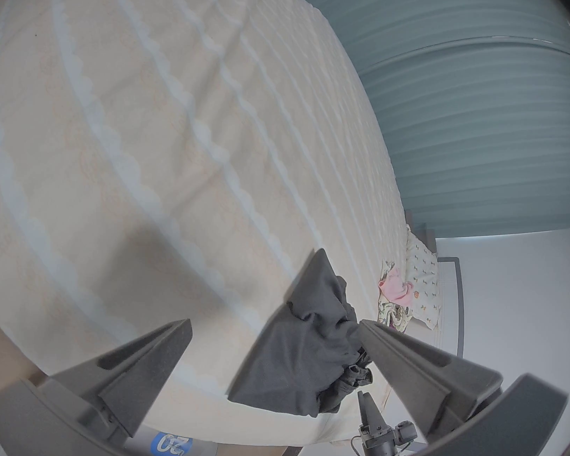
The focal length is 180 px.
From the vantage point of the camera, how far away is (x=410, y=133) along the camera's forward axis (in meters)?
1.162

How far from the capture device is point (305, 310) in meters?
0.196

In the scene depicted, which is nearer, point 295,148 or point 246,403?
point 246,403

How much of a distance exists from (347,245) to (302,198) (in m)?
0.165

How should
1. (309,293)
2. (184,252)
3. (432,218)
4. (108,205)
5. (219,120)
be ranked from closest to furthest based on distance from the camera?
(108,205) < (184,252) < (219,120) < (309,293) < (432,218)

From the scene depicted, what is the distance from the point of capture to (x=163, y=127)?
0.114 meters

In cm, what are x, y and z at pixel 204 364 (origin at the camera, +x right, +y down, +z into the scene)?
(-6.6, 11.4, 12.0)

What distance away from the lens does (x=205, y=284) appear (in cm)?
13.3

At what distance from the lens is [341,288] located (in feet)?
0.880

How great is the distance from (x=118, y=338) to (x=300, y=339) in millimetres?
178

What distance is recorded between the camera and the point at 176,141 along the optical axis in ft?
0.401

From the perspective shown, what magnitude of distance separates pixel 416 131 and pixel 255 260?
160.7cm

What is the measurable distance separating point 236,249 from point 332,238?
190 millimetres

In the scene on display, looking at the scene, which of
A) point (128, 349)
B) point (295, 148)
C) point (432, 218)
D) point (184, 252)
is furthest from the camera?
point (432, 218)

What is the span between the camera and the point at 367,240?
1.519 ft

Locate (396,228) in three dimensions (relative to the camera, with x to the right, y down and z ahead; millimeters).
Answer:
(589, -3, 886)

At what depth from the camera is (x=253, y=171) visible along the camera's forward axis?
0.601ft

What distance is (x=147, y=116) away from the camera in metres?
0.103

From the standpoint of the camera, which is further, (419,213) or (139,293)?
(419,213)

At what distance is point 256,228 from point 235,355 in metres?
0.125

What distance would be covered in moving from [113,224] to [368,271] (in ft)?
1.658

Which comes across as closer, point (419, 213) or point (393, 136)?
point (393, 136)

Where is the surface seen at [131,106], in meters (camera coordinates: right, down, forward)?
(-0.112, -0.093, 0.093)
